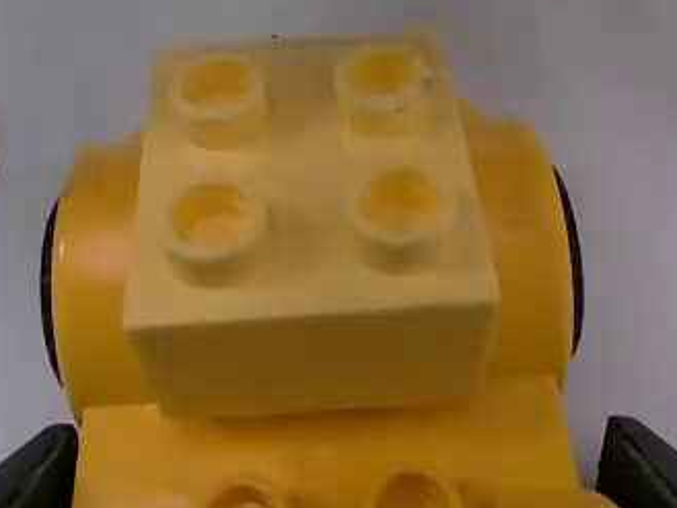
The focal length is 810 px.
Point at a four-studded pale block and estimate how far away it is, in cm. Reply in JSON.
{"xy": [311, 229], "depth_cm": 7.7}
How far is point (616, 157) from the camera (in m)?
0.127
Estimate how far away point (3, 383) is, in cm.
10.8
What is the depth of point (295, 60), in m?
0.091
